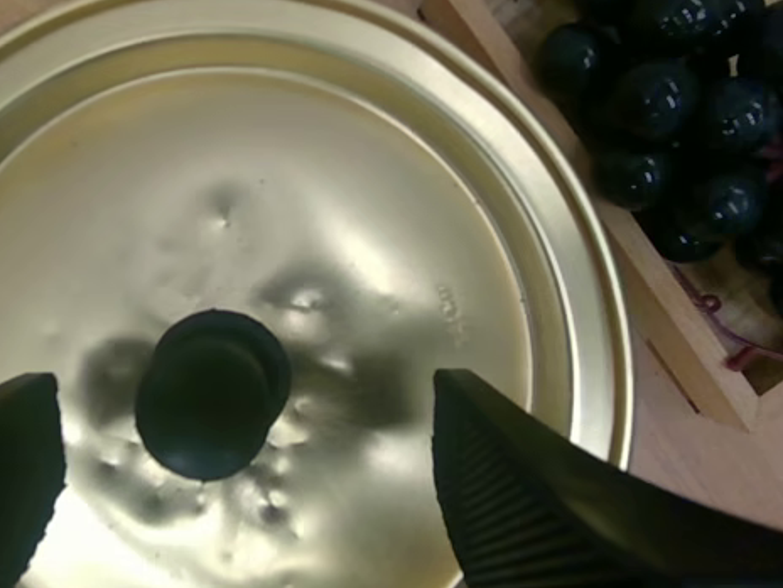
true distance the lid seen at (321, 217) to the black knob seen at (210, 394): 4.6cm
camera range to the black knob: 10.9cm
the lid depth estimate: 13.9cm
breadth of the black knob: 2.4cm
